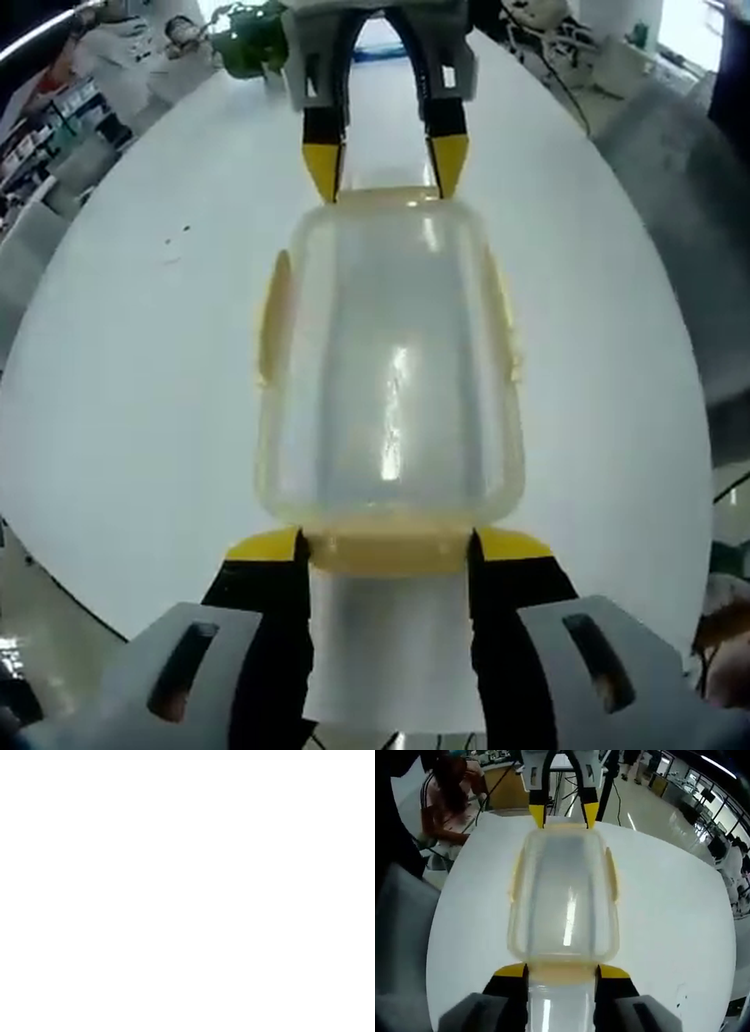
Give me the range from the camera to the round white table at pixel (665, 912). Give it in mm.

254

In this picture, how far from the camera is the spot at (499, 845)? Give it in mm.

309

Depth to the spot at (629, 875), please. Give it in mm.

289

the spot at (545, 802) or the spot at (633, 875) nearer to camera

spot at (545, 802)

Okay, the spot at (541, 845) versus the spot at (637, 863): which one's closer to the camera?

spot at (541, 845)

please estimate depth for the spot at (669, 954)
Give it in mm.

209

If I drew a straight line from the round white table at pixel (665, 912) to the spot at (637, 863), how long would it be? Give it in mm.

139

